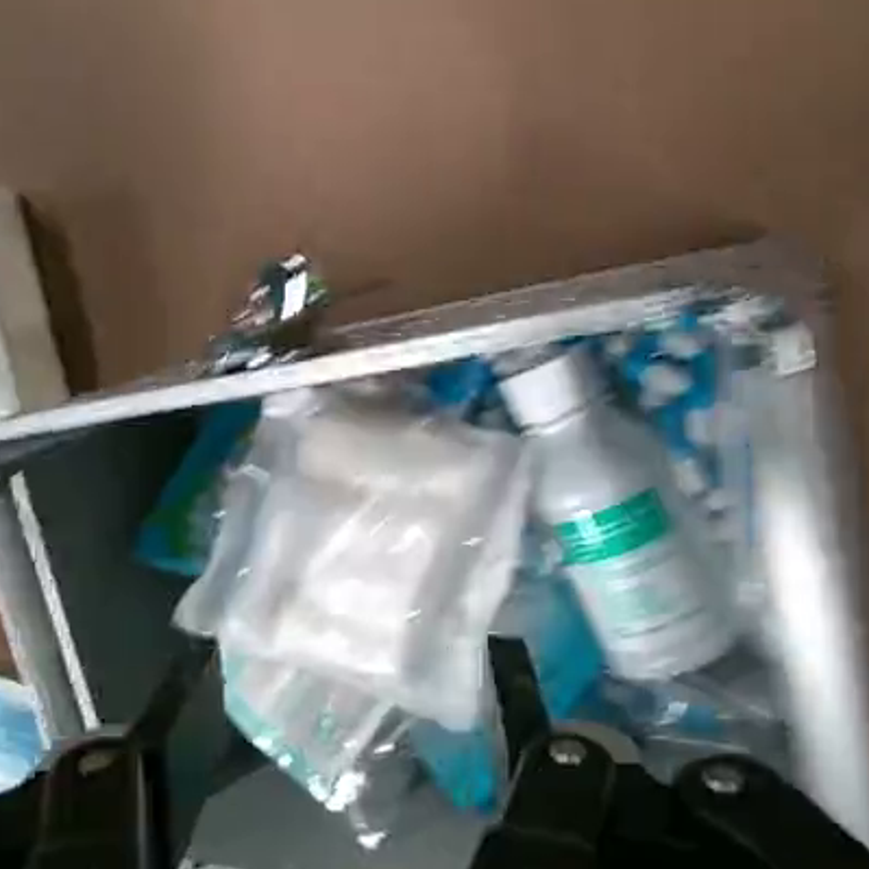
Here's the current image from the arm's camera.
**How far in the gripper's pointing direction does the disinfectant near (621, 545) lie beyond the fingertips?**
8.6 cm

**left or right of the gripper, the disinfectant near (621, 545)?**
Right

